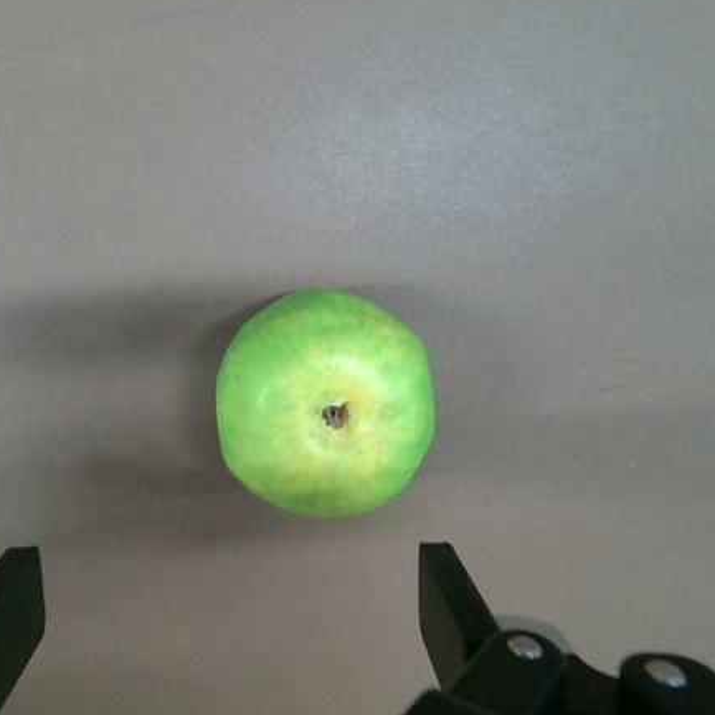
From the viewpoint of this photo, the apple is 19.9 cm away.
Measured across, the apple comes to 7.1 cm.
